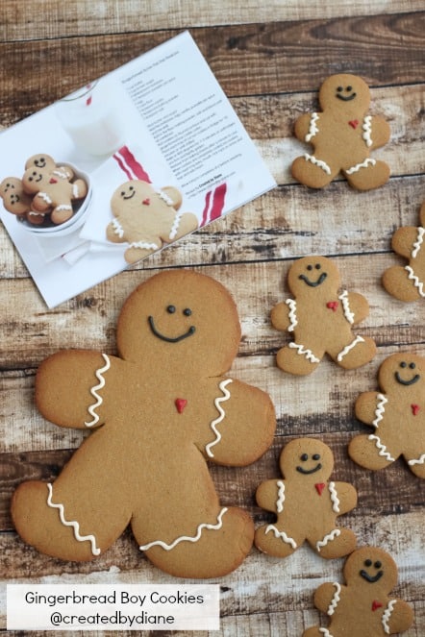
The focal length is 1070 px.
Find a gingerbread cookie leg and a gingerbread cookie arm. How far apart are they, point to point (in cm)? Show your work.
Gingerbread cookie leg: at (204, 546), depth ≈ 71.6 cm
Gingerbread cookie arm: at (238, 425), depth ≈ 72.4 cm
Offset in the image plane ≈ 8.4 cm
Depth offset = 72.4 - 71.6 = 0.8 cm
Total distance = √(offset in the image plane² + depth offset²) = √(8.4² + 0.8²) = 8.4 cm
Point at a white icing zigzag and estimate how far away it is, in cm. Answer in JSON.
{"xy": [187, 536], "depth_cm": 71.6}
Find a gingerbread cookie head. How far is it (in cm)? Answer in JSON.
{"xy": [180, 325], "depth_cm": 73.3}
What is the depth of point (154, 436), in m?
0.72
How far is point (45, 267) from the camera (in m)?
0.75
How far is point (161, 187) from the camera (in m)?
0.76
